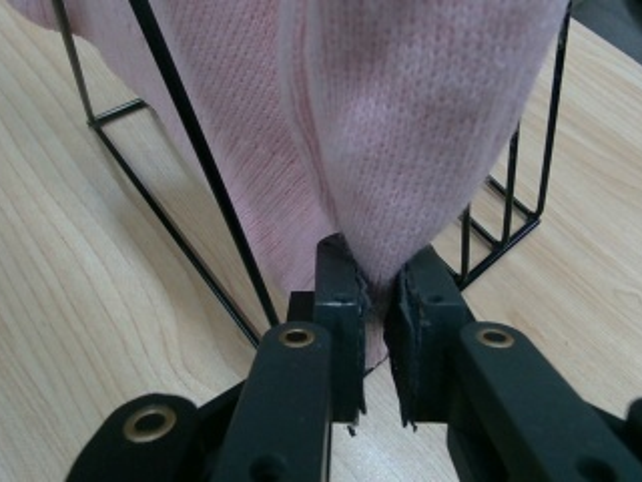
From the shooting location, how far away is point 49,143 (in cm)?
23.0

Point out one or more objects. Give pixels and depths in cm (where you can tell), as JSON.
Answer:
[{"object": "pink knit hat", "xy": [382, 129], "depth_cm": 7.2}, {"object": "wire stand", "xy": [211, 171]}]

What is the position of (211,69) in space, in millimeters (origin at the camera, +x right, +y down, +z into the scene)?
(-29, -46, 117)

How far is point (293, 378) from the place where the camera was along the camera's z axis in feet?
0.200

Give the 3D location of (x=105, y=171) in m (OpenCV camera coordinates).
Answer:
(-0.110, -0.035, 0.225)

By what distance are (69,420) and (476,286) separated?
0.184 metres

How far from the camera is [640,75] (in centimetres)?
30.7

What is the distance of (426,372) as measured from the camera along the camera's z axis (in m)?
0.076

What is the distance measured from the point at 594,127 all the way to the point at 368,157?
0.882ft

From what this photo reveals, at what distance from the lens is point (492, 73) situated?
0.066m

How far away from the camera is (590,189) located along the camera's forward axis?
0.818 feet

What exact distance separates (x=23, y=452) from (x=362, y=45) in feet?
0.606

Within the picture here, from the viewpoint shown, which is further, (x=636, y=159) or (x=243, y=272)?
(x=636, y=159)

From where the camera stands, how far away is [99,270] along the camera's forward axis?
19.9 centimetres

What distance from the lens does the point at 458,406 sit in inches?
2.83

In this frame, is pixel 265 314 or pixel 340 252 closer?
pixel 340 252

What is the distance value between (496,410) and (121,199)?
0.206m

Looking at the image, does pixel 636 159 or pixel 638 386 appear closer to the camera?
pixel 638 386
